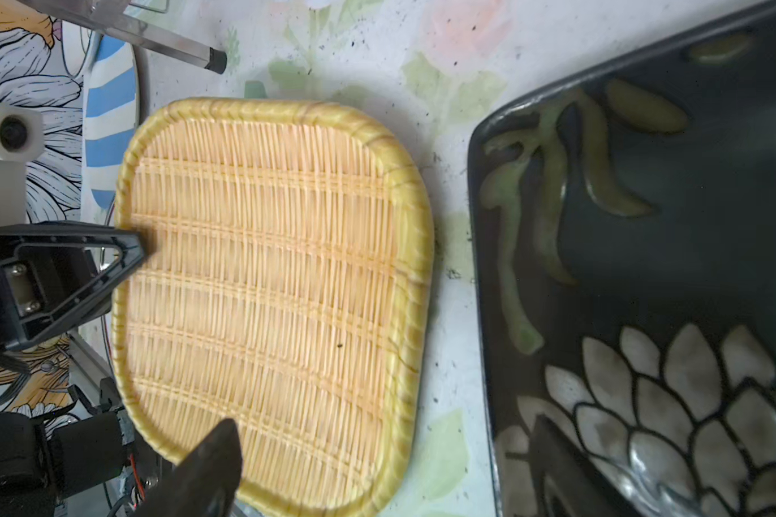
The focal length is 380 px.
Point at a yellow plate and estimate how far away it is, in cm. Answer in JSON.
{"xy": [275, 274], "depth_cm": 20.8}
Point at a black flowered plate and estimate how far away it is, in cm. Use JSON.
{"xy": [732, 243], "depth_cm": 10.2}
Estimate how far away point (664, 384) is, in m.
0.11
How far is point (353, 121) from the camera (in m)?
0.17
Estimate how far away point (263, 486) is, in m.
0.21
